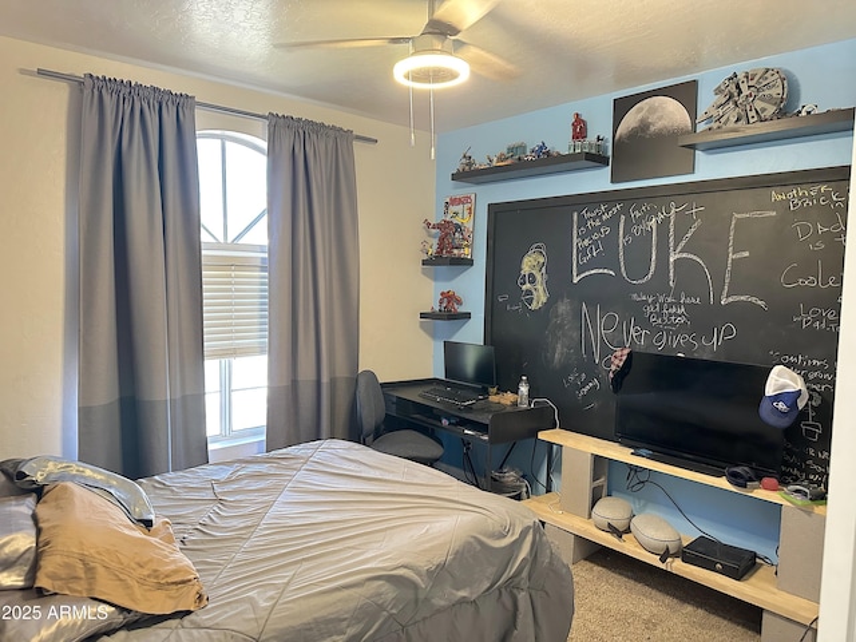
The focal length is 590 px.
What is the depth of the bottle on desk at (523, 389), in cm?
365.0
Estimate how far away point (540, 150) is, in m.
3.63
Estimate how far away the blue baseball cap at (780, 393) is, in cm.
251.0
